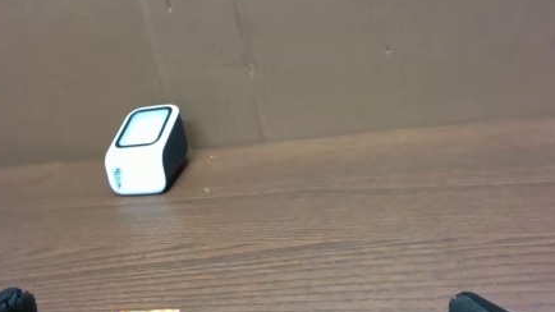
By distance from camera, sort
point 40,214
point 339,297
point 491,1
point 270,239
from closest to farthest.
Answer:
point 339,297 < point 270,239 < point 491,1 < point 40,214

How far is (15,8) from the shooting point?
64.3cm

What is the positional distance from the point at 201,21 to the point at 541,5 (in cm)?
43.9

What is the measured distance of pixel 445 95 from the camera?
1.940 feet

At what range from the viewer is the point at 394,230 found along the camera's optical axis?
1.346ft

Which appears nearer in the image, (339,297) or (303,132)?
(339,297)

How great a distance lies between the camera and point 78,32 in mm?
643

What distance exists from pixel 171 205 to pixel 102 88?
279mm

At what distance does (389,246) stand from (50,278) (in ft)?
1.159

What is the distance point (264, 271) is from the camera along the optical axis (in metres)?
0.387

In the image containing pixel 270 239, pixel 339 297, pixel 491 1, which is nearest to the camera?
pixel 339 297

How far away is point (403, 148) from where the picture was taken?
56.6 centimetres

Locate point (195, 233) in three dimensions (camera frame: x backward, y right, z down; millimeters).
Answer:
(-463, -94, 88)

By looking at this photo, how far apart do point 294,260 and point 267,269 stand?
1.06 inches

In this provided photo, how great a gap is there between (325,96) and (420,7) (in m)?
0.170

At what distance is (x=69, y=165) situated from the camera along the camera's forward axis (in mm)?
725

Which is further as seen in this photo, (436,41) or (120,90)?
(120,90)

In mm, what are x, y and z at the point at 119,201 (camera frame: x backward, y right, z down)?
(-565, -221, 64)

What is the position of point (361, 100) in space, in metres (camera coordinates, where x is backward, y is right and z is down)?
(-0.615, 0.121, -0.081)

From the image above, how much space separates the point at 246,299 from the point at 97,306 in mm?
144

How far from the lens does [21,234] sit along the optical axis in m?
0.528

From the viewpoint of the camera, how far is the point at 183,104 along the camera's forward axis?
26.22 inches
